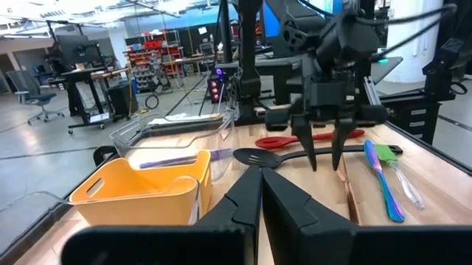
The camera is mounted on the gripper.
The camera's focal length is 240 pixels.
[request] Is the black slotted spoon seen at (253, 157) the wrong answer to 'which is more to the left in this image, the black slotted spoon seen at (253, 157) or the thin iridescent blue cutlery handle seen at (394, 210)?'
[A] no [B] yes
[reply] A
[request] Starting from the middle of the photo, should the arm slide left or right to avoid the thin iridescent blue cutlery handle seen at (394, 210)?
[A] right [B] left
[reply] B
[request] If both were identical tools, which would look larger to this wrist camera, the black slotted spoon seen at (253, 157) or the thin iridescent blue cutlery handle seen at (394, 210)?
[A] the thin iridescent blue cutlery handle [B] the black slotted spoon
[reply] A
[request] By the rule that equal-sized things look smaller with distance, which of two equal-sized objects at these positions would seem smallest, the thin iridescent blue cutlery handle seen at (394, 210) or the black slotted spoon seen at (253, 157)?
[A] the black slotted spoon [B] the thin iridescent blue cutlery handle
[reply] A
